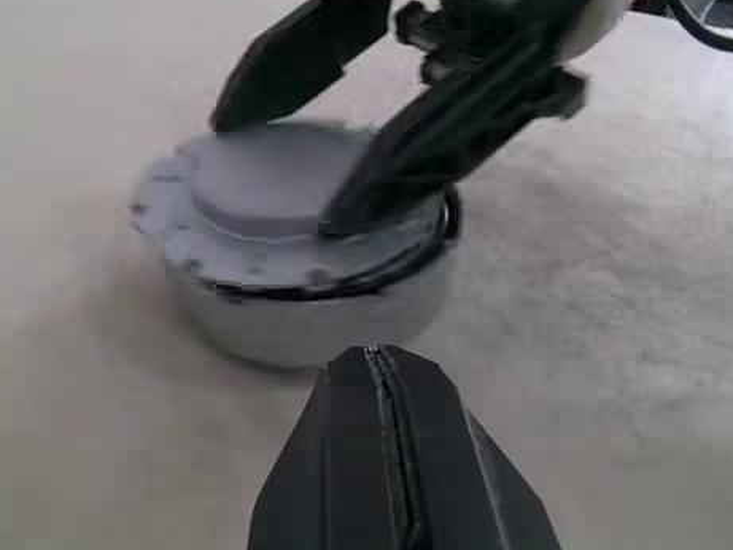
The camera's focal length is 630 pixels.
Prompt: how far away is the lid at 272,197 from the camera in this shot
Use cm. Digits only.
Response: 17.9

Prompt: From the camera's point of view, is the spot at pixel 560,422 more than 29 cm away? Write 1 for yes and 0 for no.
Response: 0

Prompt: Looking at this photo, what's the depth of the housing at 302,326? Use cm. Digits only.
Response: 16.8

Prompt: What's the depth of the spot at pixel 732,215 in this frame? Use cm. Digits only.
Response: 30.2

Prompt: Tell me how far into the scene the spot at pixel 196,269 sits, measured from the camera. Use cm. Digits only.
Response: 16.6

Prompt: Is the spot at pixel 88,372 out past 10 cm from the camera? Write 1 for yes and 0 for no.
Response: 1

